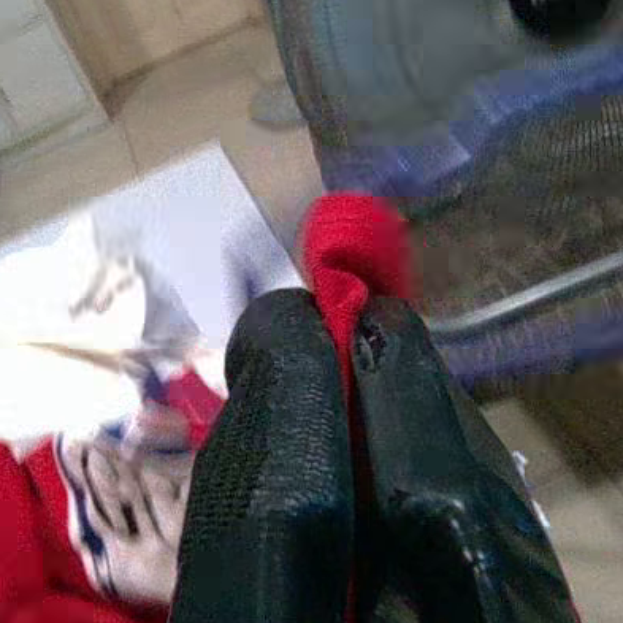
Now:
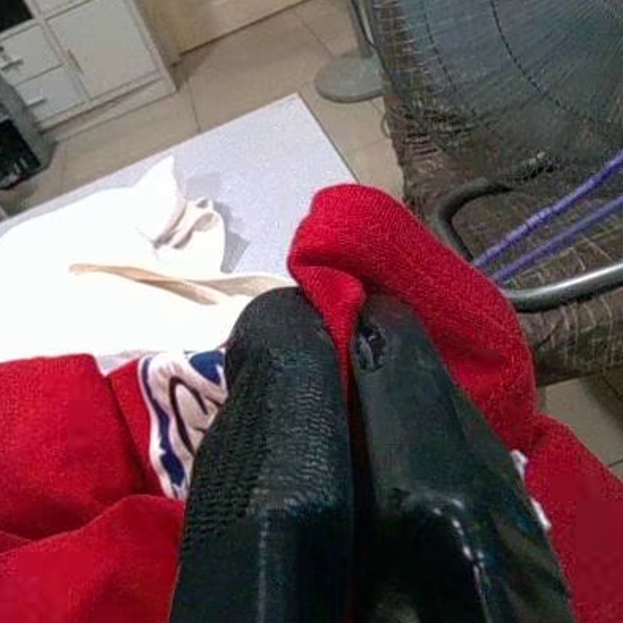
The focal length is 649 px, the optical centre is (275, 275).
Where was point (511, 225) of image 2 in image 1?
[436, 256]
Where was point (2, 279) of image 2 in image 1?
out of view
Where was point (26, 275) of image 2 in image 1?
out of view
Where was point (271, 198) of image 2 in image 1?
[192, 255]
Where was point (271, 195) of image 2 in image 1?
[192, 251]
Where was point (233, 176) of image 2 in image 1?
[154, 232]
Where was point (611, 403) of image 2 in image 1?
[544, 417]
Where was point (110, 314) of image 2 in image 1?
[25, 391]
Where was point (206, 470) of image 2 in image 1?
on the gripper
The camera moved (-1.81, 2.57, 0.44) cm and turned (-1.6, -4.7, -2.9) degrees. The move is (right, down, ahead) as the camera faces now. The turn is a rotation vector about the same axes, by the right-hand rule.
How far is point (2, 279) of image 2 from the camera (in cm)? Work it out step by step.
Match in image 1: out of view, so can't triangulate
Estimated depth ≈ 40.7 cm
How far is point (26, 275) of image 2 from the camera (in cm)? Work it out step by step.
Match in image 1: out of view, so can't triangulate
Estimated depth ≈ 40.3 cm
